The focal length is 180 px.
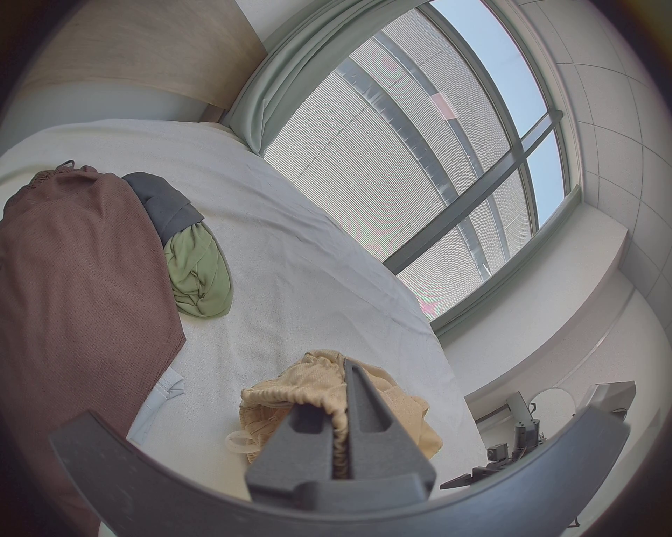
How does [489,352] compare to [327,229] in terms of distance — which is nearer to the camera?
[327,229]

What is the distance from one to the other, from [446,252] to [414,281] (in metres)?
0.380

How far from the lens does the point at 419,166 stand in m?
1.115

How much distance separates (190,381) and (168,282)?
0.116 metres

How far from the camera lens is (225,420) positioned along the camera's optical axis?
0.138 m

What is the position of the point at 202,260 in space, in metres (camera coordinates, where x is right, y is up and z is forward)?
(-0.181, 0.012, 0.213)

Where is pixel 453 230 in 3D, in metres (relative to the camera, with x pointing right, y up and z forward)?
(0.966, 0.319, 1.313)

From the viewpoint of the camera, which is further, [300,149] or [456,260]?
[456,260]

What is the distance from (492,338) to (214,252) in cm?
223.9

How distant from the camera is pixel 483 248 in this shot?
1.435 meters

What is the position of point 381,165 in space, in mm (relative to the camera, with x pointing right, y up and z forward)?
(306, 692, 1093)

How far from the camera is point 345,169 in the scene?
1084 millimetres

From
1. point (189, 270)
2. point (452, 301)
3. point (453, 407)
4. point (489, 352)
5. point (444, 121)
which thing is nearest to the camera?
point (189, 270)

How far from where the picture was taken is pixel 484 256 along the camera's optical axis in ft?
4.883

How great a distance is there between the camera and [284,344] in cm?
27.2

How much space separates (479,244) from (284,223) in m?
1.739

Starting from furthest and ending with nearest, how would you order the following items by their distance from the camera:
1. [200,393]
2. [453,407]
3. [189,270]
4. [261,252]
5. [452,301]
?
[452,301] → [453,407] → [261,252] → [189,270] → [200,393]

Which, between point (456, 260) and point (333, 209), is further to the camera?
point (456, 260)

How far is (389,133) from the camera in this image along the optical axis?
0.968 m

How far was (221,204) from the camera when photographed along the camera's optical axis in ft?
1.192

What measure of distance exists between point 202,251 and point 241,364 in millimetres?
161

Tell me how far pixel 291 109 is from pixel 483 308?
240.1 cm

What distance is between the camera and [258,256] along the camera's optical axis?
0.363m
